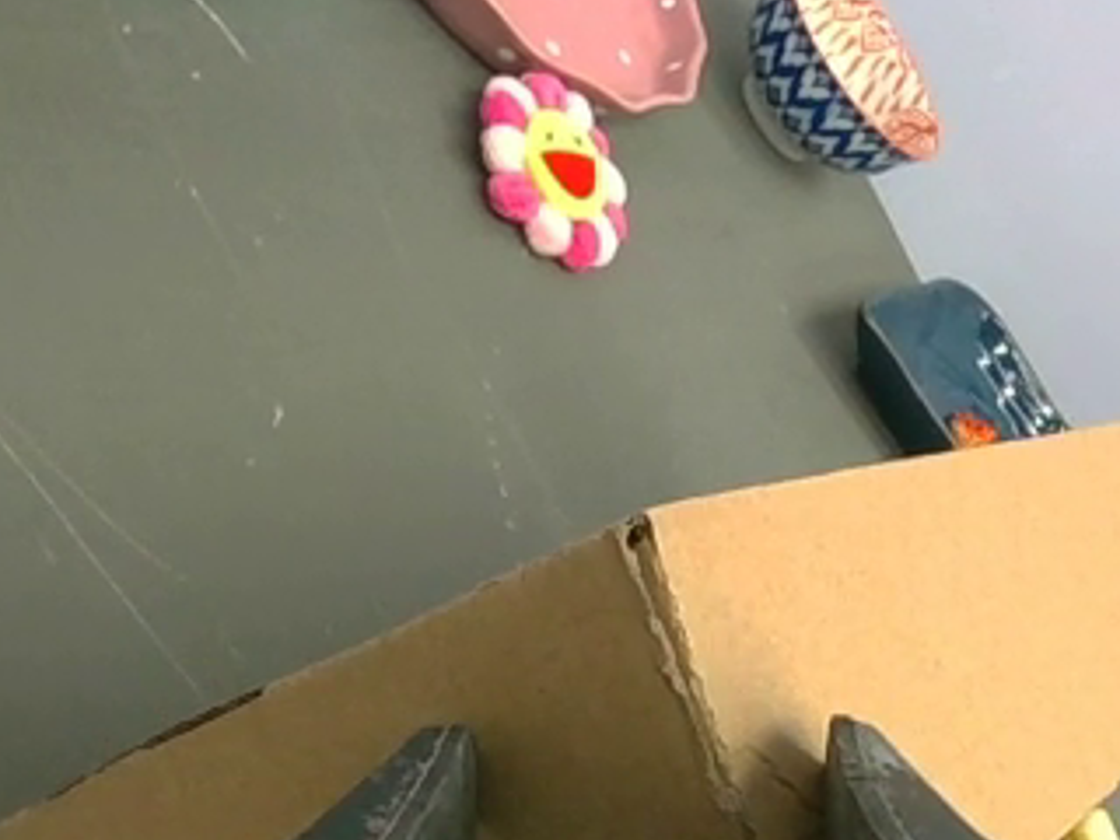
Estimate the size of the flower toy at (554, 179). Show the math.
Real size: about 7.0 cm
Endpoints: (540, 71), (566, 265)
Size in the image = sqrt((566 - 540)^2 + (265 - 71)^2) = 196 px
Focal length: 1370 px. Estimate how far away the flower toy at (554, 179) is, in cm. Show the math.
Distance from the camera = focal length * real size / size in the image = 1370 * 7.0 / 196 = 48.9 cm
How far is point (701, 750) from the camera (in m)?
0.133
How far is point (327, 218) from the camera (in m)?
0.399
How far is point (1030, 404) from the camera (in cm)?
70.8
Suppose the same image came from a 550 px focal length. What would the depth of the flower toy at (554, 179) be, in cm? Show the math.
Distance from the camera = focal length * real size / size in the image = 550 * 7.0 / 196 = 19.6 cm
